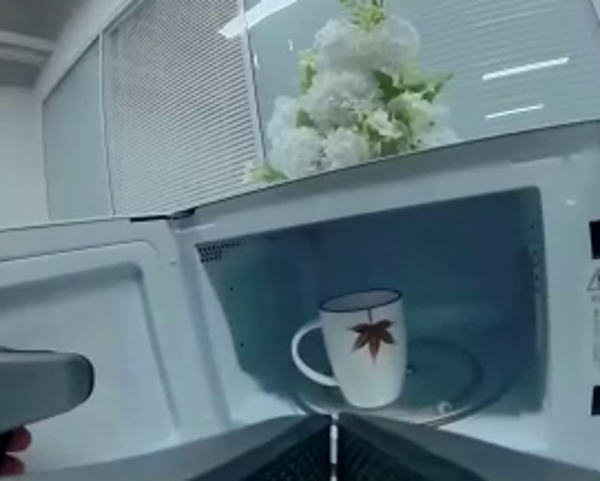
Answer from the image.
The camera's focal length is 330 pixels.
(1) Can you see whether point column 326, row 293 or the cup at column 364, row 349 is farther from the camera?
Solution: Point column 326, row 293
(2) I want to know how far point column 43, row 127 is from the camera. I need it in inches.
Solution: 91.4 inches
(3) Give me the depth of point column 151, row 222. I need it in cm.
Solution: 28.0 centimetres
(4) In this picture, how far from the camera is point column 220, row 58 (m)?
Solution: 1.222 metres
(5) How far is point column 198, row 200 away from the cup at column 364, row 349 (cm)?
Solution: 120.7 centimetres
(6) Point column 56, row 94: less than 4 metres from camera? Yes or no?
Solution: Yes
